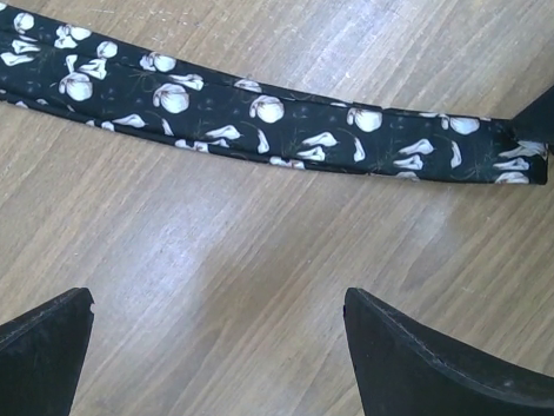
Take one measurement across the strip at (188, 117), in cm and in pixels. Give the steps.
Real size ~ 4.8 cm
Edges: (181, 148), (201, 67)
Size in the image = sqrt((201 - 181)**2 + (148 - 67)**2) = 83 px
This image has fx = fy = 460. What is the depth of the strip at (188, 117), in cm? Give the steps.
Distance = focal length * real size / size in the image = 460 * 4.8 / 83 = 26.6 cm
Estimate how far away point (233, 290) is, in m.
0.27
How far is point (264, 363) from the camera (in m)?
0.27
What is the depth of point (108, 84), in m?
0.26
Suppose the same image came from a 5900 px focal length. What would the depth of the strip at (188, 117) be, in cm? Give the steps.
Distance = focal length * real size / size in the image = 5900 * 4.8 / 83 = 341.2 cm
